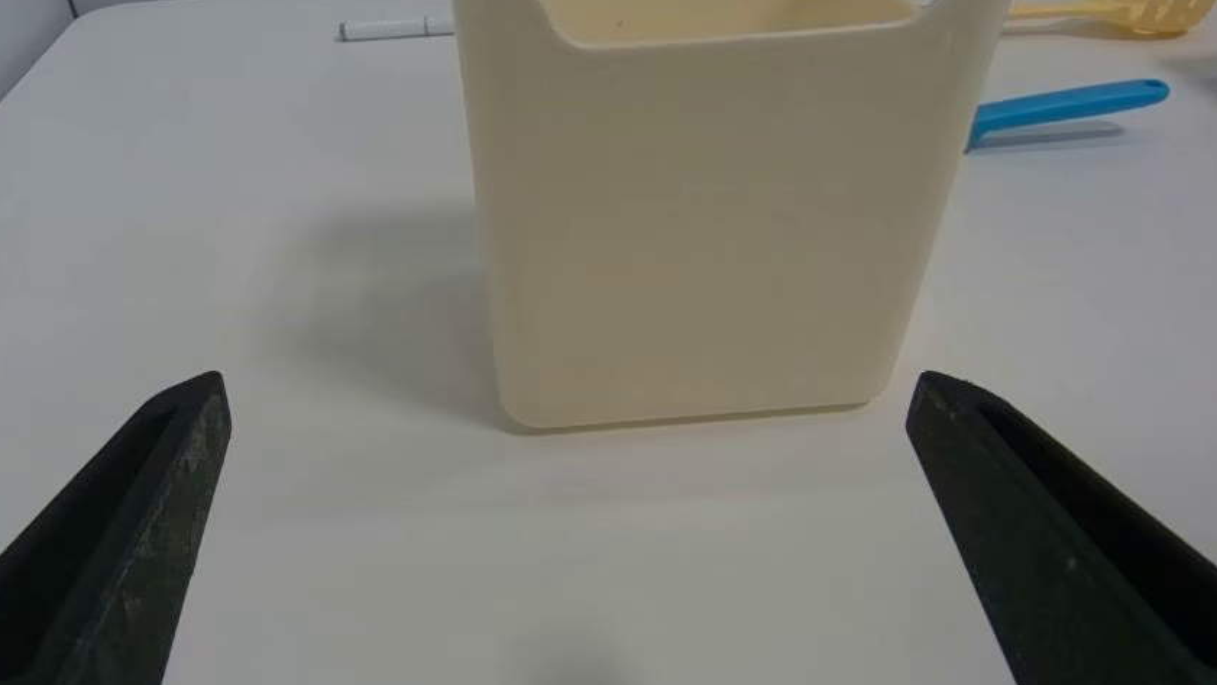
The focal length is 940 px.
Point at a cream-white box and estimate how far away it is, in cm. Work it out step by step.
Pixel: (711, 184)
Opposite edges: (472, 162), (960, 162)
Apparent size = 960 - 472 = 488 px
Physical size ≈ 11.5 cm
Distance = focal length × physical size / apparent size = 940 × 11.5 / 488 = 22.2 cm
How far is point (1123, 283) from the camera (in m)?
0.302
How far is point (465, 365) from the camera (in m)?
0.297
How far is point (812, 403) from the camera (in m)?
0.270
